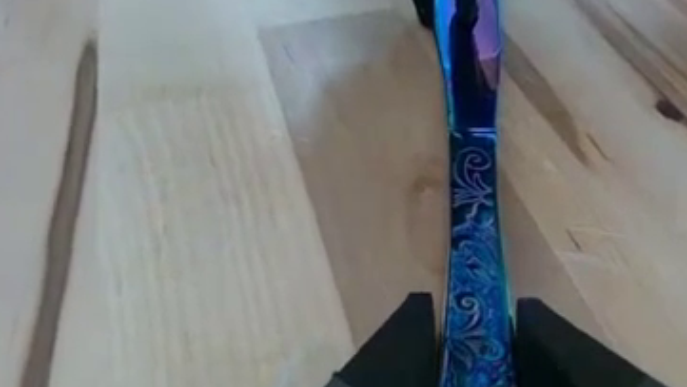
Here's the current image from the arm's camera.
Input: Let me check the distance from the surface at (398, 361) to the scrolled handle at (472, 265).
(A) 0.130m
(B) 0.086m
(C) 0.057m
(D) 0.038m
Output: D
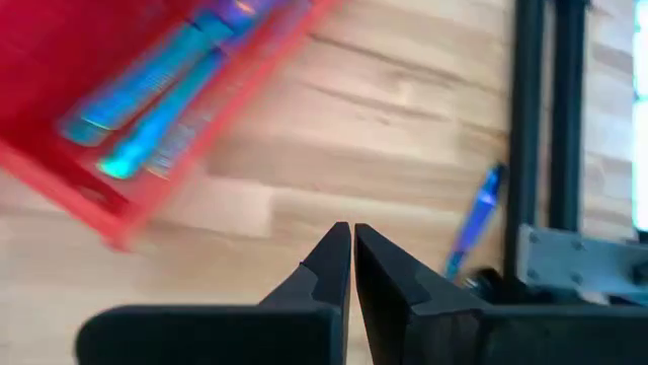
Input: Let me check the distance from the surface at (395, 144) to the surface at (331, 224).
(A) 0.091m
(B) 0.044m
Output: A
